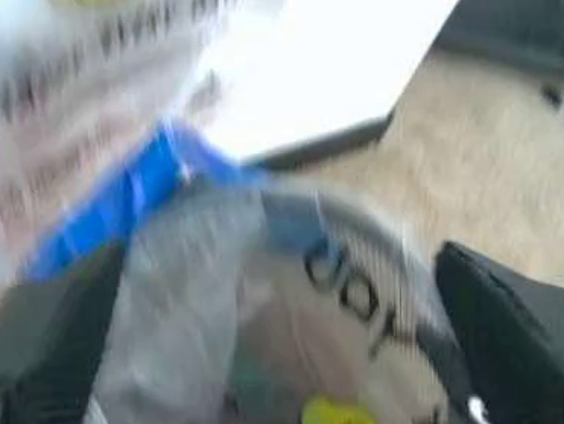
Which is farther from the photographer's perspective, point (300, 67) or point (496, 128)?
point (496, 128)

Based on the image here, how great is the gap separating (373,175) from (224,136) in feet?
1.081

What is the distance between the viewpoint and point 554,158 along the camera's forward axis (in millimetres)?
1062

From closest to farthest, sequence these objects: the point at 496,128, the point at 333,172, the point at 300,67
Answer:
the point at 300,67 → the point at 333,172 → the point at 496,128

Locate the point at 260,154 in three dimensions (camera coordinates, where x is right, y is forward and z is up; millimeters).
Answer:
(-29, 693, 58)

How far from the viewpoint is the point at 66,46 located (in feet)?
0.992

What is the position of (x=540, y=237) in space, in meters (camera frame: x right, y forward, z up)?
(0.471, 0.936, -0.038)

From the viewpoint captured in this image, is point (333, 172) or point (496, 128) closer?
point (333, 172)

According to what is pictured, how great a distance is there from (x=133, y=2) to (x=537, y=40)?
1011 millimetres

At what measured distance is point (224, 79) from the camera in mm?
456

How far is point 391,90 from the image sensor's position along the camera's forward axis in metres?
0.794

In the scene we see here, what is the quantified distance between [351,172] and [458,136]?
274 mm

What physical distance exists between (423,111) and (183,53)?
664 mm

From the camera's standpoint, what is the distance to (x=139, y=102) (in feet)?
1.279

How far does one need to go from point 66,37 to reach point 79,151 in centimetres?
7.8

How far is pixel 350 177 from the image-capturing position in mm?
816

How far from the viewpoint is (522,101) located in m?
1.114

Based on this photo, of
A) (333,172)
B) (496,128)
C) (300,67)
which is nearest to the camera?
(300,67)

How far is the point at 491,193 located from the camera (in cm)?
93.8

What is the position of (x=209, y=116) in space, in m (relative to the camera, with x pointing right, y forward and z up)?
(-0.068, 0.466, 0.066)

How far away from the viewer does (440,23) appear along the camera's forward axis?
725mm

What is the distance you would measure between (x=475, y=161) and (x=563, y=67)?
33.2 cm
